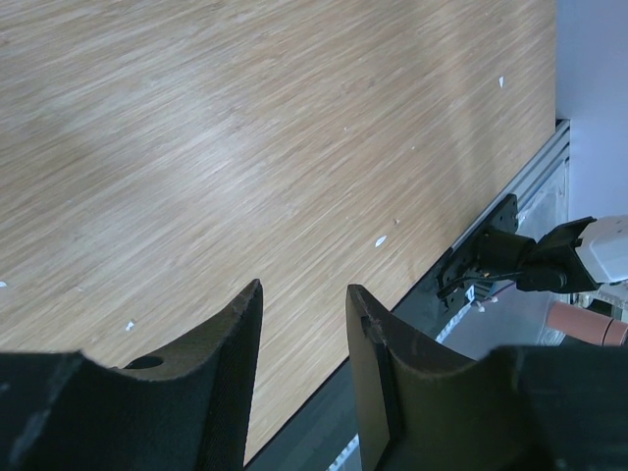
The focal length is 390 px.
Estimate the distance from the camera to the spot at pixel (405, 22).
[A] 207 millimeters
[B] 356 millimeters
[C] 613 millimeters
B
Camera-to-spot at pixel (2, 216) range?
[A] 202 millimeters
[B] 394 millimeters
A
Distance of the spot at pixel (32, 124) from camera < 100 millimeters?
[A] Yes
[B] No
B
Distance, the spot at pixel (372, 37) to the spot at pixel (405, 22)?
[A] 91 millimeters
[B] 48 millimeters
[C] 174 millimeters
B
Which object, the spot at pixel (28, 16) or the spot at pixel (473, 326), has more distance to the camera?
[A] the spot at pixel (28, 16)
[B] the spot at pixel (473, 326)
B
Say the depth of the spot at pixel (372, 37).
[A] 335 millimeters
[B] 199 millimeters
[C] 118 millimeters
A
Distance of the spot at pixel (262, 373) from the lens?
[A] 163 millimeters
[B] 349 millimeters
B
